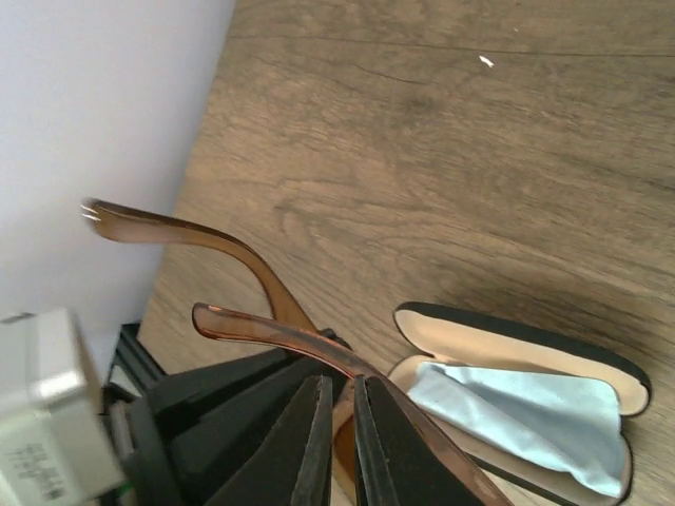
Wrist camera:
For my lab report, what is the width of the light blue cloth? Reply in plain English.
My estimate is 0.056 metres.
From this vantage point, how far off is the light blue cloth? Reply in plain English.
Looks like 0.261 metres.
